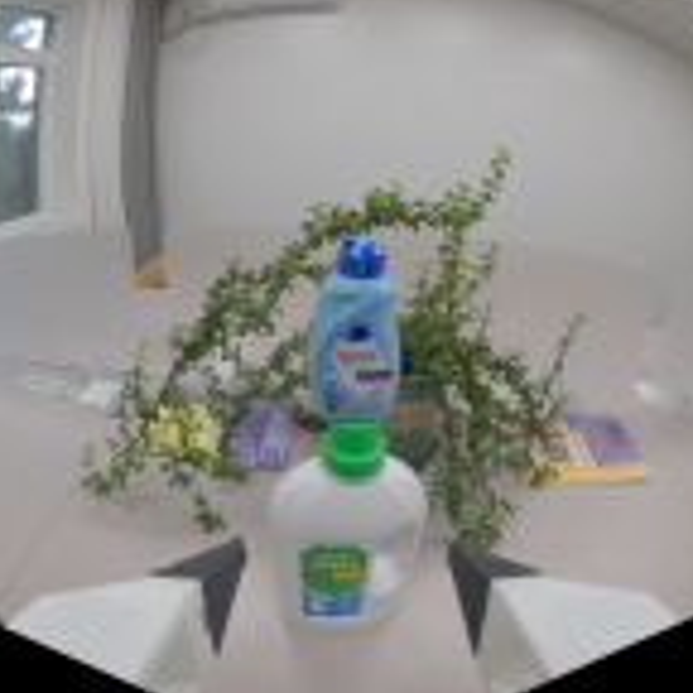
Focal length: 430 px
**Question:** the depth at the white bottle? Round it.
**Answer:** It's roughly 0.3 metres from the lens.

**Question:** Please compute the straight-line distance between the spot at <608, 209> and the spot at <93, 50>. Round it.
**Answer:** Straight line: 3.2 metres.

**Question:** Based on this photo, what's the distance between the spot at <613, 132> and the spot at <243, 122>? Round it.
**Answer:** ~2.3 metres

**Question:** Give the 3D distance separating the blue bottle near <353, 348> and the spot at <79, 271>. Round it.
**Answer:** I'd say 0.8 metres.

